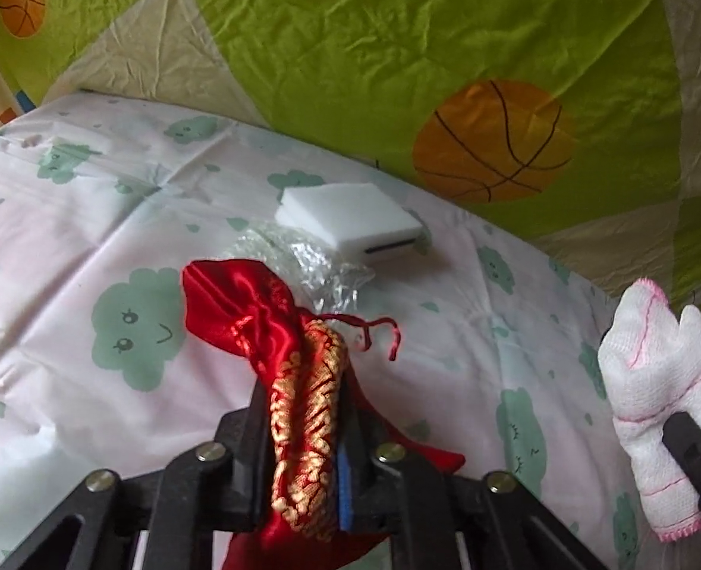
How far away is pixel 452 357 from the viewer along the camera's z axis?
0.666 ft

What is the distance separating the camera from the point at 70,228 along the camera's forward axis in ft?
0.51

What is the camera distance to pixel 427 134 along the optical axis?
0.974ft

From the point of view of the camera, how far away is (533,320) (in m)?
0.28

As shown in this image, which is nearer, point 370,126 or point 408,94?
point 408,94

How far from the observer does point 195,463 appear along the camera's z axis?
0.227 feet

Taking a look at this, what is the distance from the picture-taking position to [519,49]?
22.5 cm

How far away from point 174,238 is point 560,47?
12.81 inches

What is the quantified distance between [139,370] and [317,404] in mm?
82

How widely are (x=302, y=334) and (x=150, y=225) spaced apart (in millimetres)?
133

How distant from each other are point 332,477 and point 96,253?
0.16 meters

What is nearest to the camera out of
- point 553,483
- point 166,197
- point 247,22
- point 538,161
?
point 553,483

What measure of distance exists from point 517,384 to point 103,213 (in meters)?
0.28

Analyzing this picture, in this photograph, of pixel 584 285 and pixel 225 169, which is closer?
pixel 225 169

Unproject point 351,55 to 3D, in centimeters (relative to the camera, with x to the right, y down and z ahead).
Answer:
(0.6, -18.3, 24.9)

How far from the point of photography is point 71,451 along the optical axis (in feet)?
0.29

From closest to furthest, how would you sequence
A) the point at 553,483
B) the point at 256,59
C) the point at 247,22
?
the point at 553,483
the point at 247,22
the point at 256,59

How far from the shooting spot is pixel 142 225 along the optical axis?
0.590 feet

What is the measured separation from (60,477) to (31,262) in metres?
0.11

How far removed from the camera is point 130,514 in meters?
0.06

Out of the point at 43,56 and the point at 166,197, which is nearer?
the point at 166,197

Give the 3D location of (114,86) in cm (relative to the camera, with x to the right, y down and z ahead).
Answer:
(-24.1, -21.5, 28.2)

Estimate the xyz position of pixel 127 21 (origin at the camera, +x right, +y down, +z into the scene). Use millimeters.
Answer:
(-195, -250, 223)
